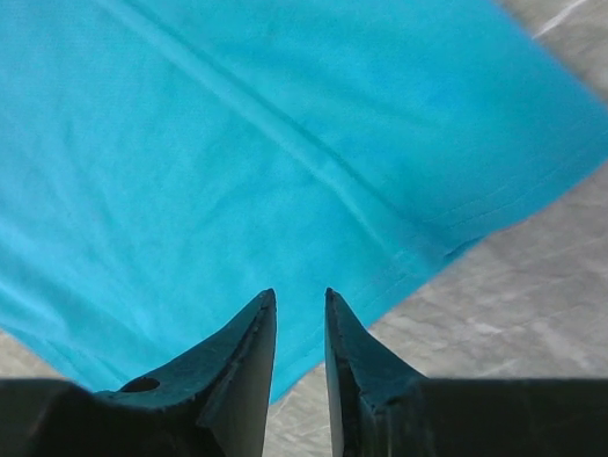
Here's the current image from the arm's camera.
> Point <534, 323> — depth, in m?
Maybe 0.214 meters.
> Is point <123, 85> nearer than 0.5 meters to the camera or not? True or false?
True
